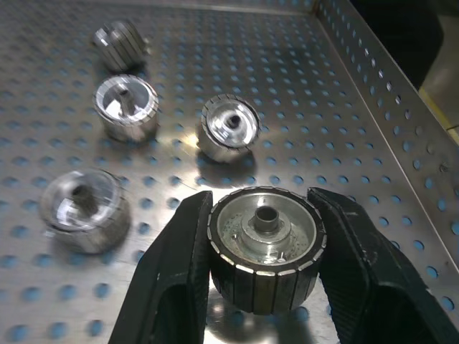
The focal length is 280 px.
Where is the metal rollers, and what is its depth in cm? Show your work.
Pixel: (265, 247)
Edges: (267, 187), (267, 314)
Apparent size = 314 - 187 = 127 px
True size ~ 4.0 cm
Depth = focal length * true size / apparent size = 280 * 4.0 / 127 = 8.8 cm
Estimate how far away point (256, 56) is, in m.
0.258
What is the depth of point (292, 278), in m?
0.076
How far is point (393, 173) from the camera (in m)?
0.187
